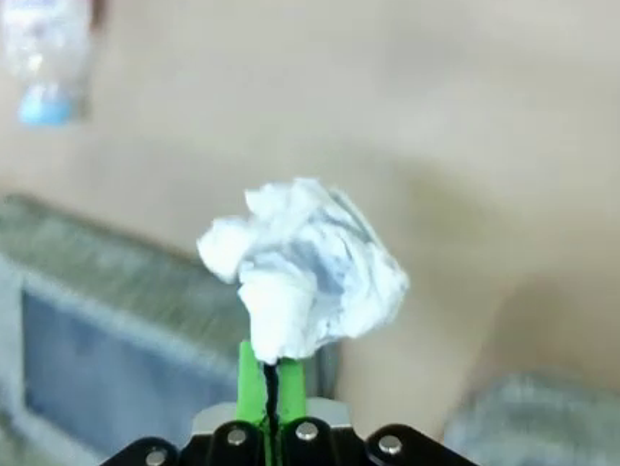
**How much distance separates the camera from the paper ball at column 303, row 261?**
Estimated at 14 centimetres.

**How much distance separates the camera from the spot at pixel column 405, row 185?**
Estimated at 25 centimetres.

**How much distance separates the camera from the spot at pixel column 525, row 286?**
Estimated at 24 centimetres.

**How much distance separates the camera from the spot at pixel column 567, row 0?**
Estimated at 20 centimetres.

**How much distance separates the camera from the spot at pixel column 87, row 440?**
Estimated at 37 centimetres.

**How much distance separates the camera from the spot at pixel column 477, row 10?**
Estimated at 22 centimetres.

